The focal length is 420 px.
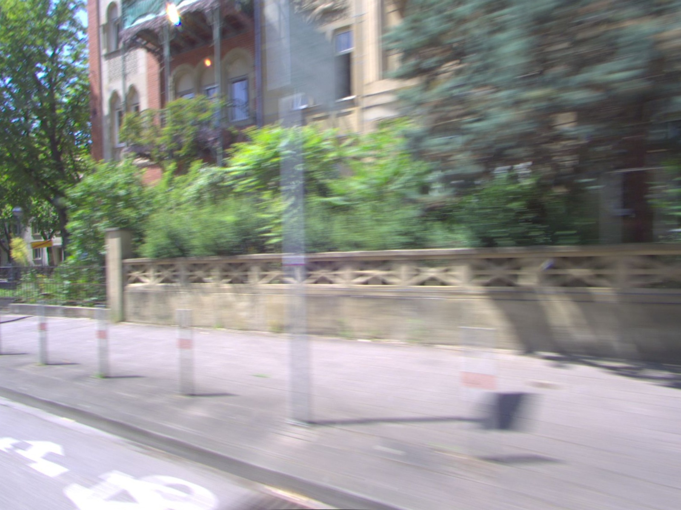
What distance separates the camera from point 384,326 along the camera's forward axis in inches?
260

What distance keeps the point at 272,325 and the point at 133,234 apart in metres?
4.61

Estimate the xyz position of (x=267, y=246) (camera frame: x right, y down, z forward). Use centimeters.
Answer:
(-146, -15, 821)

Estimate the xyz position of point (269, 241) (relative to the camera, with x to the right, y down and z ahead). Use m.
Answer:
(-1.43, -0.26, 8.33)

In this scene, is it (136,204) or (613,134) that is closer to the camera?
(613,134)

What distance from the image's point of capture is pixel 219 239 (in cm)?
794

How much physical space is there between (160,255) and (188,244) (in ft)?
2.78

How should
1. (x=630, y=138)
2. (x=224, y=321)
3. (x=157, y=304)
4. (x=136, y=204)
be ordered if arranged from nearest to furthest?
(x=630, y=138), (x=224, y=321), (x=157, y=304), (x=136, y=204)

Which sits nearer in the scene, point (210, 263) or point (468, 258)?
point (468, 258)

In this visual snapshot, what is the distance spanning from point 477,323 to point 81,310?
29.6 ft

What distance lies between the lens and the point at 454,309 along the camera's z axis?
6169 mm

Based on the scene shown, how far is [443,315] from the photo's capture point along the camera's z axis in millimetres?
6226

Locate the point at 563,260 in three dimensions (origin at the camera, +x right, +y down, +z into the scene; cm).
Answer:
(313, 8, 606)

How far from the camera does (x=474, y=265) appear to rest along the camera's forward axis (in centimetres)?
611

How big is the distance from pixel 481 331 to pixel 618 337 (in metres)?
1.60

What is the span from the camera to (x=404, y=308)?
6.48 meters

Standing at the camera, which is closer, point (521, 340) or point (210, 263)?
point (521, 340)

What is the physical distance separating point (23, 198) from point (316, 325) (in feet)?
120

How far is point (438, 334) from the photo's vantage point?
627 cm

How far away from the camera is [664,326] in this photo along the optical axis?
5.19 metres

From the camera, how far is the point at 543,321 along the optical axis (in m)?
5.70

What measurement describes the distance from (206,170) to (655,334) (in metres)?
11.6

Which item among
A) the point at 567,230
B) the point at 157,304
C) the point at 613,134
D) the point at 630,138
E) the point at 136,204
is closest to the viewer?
the point at 613,134
